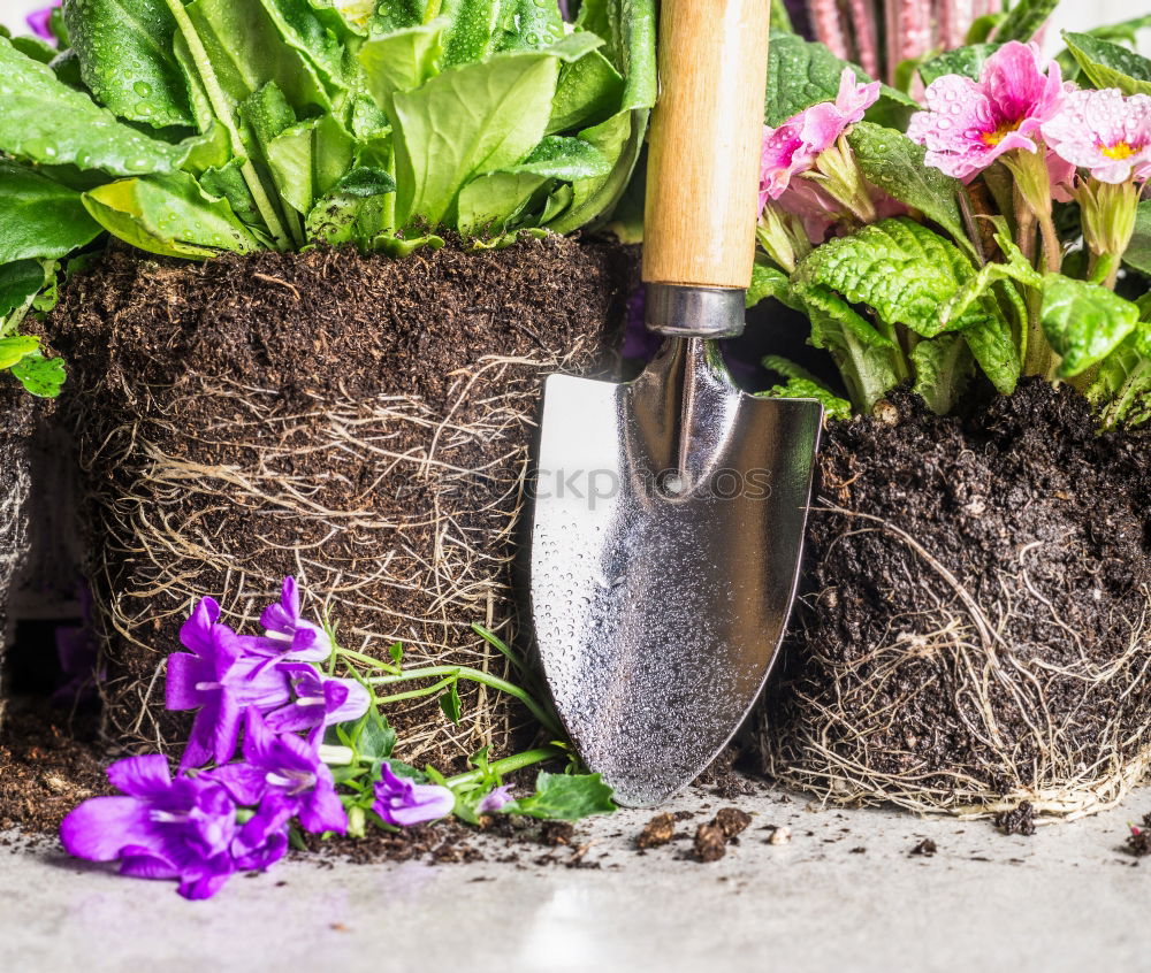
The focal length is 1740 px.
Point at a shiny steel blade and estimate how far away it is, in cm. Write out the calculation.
Position in the image: (665, 559)
Edge pixels: (634, 804), (693, 342)
Apparent span = sqrt((693 - 634)**2 + (804 - 342)**2) = 466 px
True span ~ 11.4 cm
Distance = focal length * true span / apparent span = 1740 * 11.4 / 466 = 42.6 cm
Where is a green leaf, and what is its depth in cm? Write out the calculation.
Position in the image: (893, 275)
Edge pixels: (808, 257), (983, 309)
Apparent span = sqrt((983 - 808)**2 + (309 - 257)**2) = 183 px
True span ~ 4.3 cm
Distance = focal length * true span / apparent span = 1740 * 4.3 / 183 = 40.9 cm
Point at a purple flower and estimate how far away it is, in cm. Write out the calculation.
Position in the image: (161, 828)
Edge pixels: (78, 807), (281, 853)
Apparent span = sqrt((281 - 78)**2 + (853 - 807)**2) = 208 px
True span ~ 4.4 cm
Distance = focal length * true span / apparent span = 1740 * 4.4 / 208 = 36.8 cm
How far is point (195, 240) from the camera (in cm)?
40.2
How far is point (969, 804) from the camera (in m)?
0.41
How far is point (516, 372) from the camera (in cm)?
42.0
